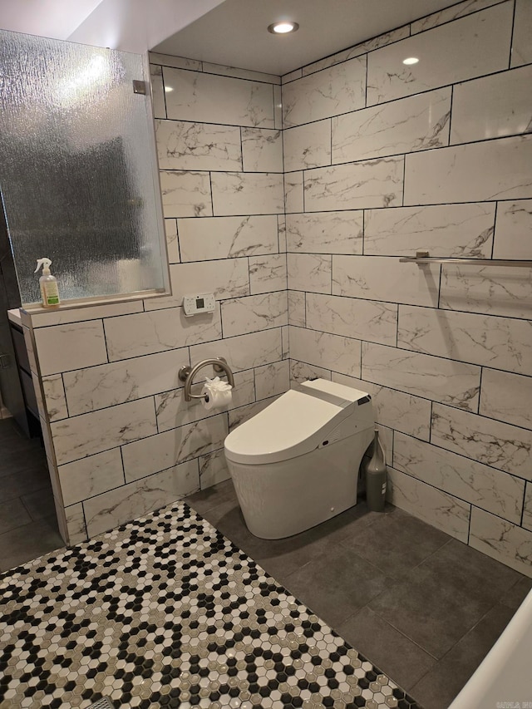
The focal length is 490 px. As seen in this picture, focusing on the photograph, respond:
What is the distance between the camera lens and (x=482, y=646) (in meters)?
1.61

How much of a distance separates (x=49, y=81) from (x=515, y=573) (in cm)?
267

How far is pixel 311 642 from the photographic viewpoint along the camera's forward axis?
5.35 ft

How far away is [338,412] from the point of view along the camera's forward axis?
2166mm

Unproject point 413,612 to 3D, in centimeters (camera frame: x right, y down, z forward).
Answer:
(53, 93, 176)

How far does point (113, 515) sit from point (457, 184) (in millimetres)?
2065

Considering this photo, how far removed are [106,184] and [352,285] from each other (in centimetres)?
121

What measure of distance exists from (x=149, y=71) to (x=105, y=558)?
2.10m

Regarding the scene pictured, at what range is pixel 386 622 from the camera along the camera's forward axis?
1717 mm

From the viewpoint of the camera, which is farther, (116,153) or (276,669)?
(116,153)

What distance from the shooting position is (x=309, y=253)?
256 centimetres

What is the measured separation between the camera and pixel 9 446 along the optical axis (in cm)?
311

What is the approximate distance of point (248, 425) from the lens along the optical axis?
2219 millimetres

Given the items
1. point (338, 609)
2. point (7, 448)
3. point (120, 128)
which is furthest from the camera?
point (7, 448)

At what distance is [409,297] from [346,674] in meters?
1.42

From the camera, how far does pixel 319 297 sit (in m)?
2.56

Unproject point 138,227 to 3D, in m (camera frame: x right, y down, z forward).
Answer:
(-0.58, -0.58, 2.23)

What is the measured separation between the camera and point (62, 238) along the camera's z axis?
2.03 m

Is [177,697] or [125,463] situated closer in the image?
[177,697]

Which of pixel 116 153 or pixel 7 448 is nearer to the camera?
pixel 116 153

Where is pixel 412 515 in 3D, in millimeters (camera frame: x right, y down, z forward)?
(693, 762, 2299)

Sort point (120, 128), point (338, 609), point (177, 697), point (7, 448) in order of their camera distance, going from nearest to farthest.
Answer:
point (177, 697)
point (338, 609)
point (120, 128)
point (7, 448)

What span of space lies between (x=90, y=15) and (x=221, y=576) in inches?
103
